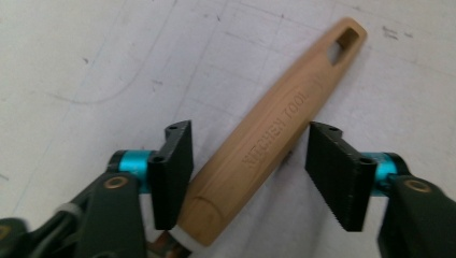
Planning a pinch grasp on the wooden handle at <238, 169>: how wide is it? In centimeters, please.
2.3 cm.

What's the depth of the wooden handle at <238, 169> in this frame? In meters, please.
0.084 m.

